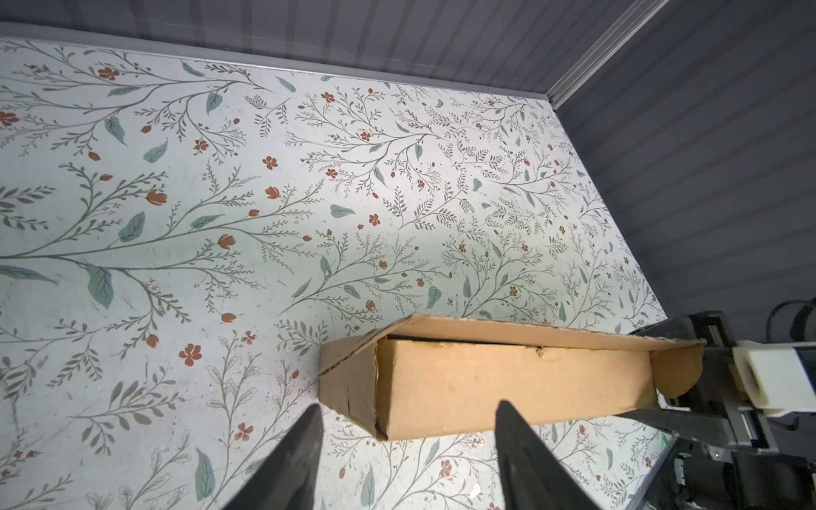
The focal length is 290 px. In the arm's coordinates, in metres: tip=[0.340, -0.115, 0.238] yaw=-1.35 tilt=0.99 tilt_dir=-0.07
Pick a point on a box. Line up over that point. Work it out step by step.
Box: pixel (420, 378)
Where the gripper would land: (312, 413)
Offset right in the image ~ 0.034 m
Offset up in the image ~ 0.018 m
Image right, in the arm's axes = (cos(yaw), sin(yaw)) = (cos(-1.35), sin(-1.35)) = (0.219, -0.976)
Image up, in the arm's axes = (-sin(yaw), cos(yaw)) = (0.976, 0.219)
Move = offset right * image right + offset up * image up = 0.034 * (0.219, -0.976) + 0.018 * (0.976, 0.219) = (0.025, -0.029) m
Target = tip + move = (0.340, -0.115) + (0.025, -0.029) = (0.365, -0.144) m
Distance to move = sqrt(0.025**2 + (-0.029)**2) = 0.038 m
Lined up already (within 0.02 m)? 0.038 >= 0.02, so no
